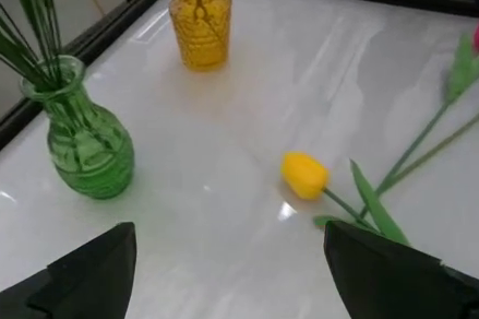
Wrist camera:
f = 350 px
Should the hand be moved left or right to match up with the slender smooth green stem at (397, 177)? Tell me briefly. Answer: Hmm, right.
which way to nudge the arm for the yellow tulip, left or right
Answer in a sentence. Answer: It's right for the yellow tulip.
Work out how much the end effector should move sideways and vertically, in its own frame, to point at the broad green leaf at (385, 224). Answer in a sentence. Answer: It's 15 cm right and 8 cm down in the gripper's frame.
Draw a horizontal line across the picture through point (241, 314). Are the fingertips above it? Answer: Yes.
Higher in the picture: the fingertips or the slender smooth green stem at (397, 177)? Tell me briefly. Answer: In the picture, the slender smooth green stem at (397, 177) appears higher than the fingertips.
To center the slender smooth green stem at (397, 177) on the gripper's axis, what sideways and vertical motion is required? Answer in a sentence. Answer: Move 18 cm right and 6 cm down.
